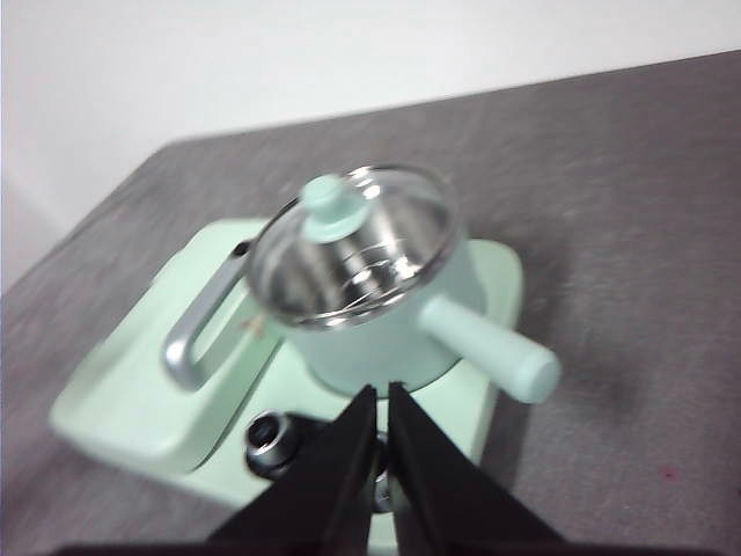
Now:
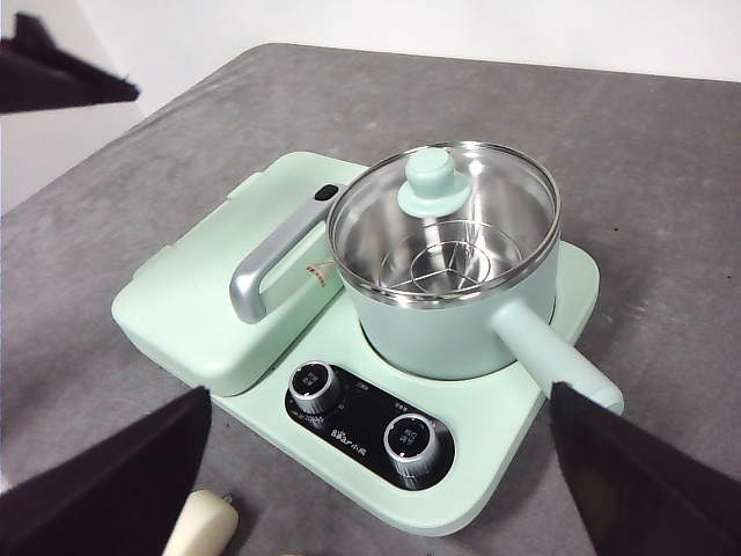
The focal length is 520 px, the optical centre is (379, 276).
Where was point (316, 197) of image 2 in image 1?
[233, 254]
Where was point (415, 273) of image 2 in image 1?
[347, 302]
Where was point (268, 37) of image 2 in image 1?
[174, 135]
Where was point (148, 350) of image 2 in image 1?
[95, 452]
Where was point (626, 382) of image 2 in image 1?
[574, 354]
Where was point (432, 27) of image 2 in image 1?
[323, 89]
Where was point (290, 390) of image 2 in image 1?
[248, 449]
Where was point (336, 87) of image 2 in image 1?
[246, 162]
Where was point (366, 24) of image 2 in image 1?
[262, 101]
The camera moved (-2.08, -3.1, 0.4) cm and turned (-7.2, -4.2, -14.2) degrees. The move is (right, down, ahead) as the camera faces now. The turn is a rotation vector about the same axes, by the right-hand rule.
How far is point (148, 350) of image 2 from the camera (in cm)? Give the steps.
Same point in image 1: (95, 452)
Lens distortion: small
Without the rotation = (95, 452) rotated by (7.2, 4.2, 14.2) degrees = (125, 312)
Disparity in y = 312 - 350 = -38 px
Pixels from centre = 312 - 276 = 36 px
Depth = (focal length * move down - pixels from centre * move ahead) / disparity = (520 * (-3.1) - 36 * 0.4) / (-38) = (-1612 - 14.4) / (-38) = -1626.4 / (-38) = 42.8 cm
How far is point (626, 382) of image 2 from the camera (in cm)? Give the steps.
Same point in image 1: (574, 354)
Lens distortion: small
Without the rotation = (574, 354) rotated by (7.2, 4.2, 14.2) degrees = (597, 341)
Disparity in y = 341 - 382 = -41 px
Pixels from centre = 341 - 276 = 65 px
Depth = (focal length * move down - pixels from centre * move ahead) / disparity = (520 * (-3.1) - 65 * 0.4) / (-41) = (-1612 - 26) / (-41) = -1638 / (-41) = 40.0 cm
